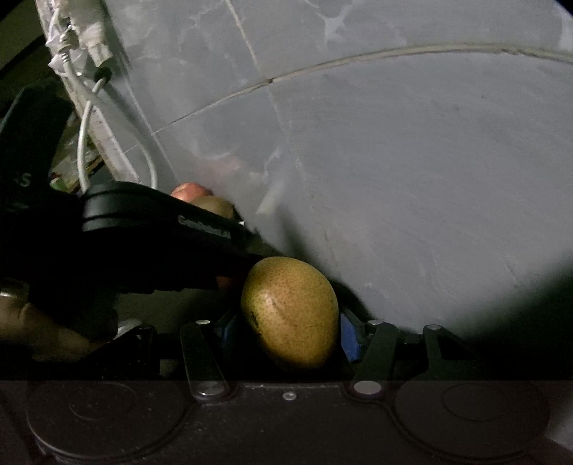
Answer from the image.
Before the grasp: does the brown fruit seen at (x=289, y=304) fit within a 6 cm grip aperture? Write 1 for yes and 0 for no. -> 1
